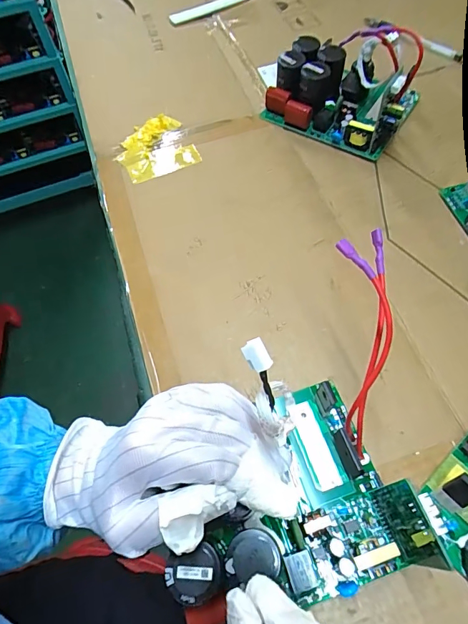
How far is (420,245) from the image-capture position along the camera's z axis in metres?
0.369

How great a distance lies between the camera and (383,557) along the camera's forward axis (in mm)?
226

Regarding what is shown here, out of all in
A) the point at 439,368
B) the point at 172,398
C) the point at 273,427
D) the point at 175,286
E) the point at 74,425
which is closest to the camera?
the point at 273,427

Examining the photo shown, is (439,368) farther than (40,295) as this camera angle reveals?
No

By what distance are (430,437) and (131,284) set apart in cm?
26.2

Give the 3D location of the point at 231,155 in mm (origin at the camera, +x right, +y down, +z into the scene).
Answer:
(-3, -164, 424)

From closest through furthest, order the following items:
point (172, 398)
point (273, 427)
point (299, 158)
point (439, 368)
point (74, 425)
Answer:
point (273, 427)
point (172, 398)
point (74, 425)
point (439, 368)
point (299, 158)

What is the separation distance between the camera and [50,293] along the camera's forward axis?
117.5 centimetres

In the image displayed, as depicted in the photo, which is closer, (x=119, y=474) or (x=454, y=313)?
(x=119, y=474)

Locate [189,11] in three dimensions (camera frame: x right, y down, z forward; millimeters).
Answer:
(-63, -425, 573)

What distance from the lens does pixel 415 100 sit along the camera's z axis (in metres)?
0.465

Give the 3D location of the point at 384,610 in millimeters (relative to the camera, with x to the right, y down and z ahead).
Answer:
(88, 175, 237)

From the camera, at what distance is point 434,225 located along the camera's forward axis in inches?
14.89

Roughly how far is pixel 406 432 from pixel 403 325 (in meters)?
0.085

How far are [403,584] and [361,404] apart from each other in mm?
108

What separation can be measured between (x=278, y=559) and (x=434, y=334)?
0.210 meters

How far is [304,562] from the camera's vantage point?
23.5 centimetres

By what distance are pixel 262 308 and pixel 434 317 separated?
14.0cm

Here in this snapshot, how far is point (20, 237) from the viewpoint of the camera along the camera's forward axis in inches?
47.13

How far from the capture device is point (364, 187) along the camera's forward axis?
400 millimetres

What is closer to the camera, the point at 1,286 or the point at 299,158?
the point at 299,158

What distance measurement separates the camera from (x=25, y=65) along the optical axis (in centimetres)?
98.0

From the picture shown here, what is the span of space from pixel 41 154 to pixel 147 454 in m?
1.227
